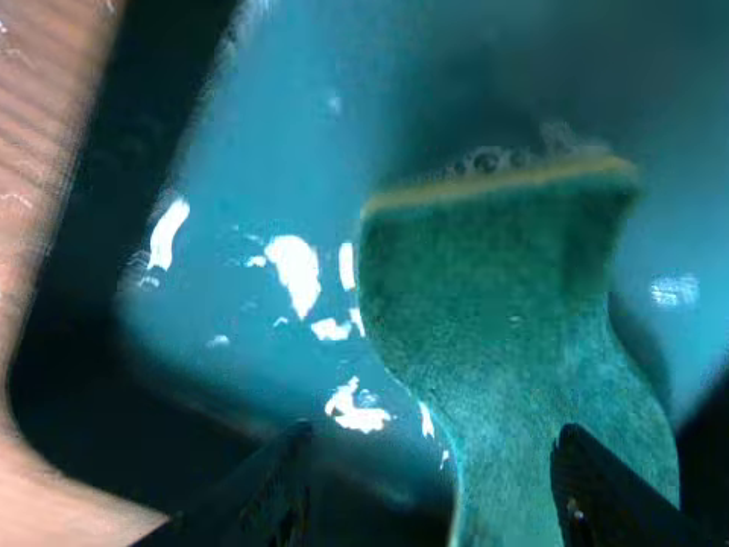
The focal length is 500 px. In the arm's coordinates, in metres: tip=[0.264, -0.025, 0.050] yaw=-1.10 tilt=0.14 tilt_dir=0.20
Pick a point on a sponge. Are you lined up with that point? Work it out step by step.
Sponge: pixel (485, 249)
Where the gripper would land: (427, 352)
Offset right in the image: about 0.014 m
Offset up in the image: about 0.030 m
Image right, in the arm's axes = (cos(yaw), sin(yaw)) = (cos(-1.10), sin(-1.10)) = (0.454, -0.891)
Image up, in the arm's axes = (-sin(yaw), cos(yaw)) = (0.891, 0.454)
Move = offset right * image right + offset up * image up = 0.014 * (0.454, -0.891) + 0.030 * (0.891, 0.454) = (0.033, 0.001) m
Goal = tip + move = (0.264, -0.025) + (0.033, 0.001) = (0.297, -0.024) m
Length of the move = sqrt(0.033^2 + 0.001^2) = 0.033 m
Lined up (within 0.02 m)? 0.033 >= 0.02, so no
